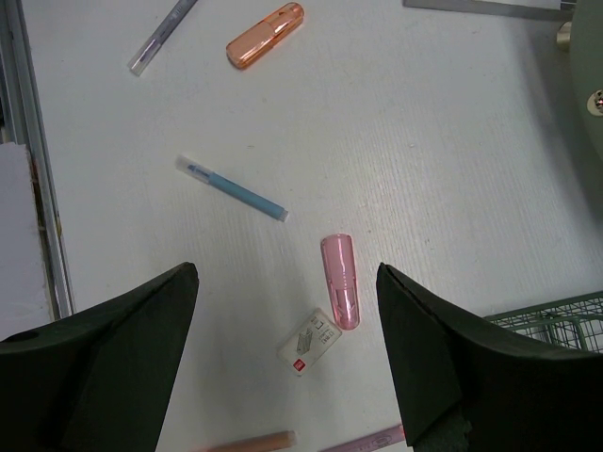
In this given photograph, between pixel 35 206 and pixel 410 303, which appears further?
pixel 35 206

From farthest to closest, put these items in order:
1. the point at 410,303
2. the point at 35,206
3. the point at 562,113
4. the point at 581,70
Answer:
the point at 35,206 > the point at 562,113 > the point at 581,70 > the point at 410,303

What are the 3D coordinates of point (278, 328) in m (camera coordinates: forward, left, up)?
(0.341, 0.022, -0.089)

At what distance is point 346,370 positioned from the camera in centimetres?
33.3

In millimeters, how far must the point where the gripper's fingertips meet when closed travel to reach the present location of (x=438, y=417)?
80

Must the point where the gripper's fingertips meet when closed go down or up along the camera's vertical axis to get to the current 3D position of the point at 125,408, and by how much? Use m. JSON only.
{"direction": "down", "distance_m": 0.027}

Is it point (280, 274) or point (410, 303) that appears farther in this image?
point (280, 274)

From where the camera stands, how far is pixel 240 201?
35.2 cm

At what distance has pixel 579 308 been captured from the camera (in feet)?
1.049

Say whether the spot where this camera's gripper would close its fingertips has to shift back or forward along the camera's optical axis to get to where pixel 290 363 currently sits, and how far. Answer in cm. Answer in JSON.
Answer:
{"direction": "forward", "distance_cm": 17.4}

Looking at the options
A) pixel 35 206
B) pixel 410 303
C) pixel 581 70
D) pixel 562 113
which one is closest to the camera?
pixel 410 303

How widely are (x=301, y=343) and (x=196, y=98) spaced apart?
25.6 cm

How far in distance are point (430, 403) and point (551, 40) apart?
0.394 meters

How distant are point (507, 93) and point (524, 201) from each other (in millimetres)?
103

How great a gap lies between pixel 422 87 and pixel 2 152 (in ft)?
1.389

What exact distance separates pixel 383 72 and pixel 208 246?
23.7 cm

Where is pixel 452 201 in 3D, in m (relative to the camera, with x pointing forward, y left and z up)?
(0.339, -0.139, 0.027)

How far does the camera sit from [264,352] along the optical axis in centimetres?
34.0

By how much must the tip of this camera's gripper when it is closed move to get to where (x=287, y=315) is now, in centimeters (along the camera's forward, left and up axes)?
(19.2, 0.7, -6.1)

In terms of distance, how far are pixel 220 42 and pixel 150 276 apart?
0.242 meters

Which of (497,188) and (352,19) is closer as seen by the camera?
(497,188)

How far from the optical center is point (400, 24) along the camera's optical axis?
0.356 metres

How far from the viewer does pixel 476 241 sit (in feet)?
1.097

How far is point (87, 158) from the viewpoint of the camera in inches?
14.51

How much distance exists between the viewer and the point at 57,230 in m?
0.364

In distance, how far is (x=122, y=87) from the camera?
372 mm

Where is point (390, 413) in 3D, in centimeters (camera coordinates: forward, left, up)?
(32.8, -7.9, -16.3)
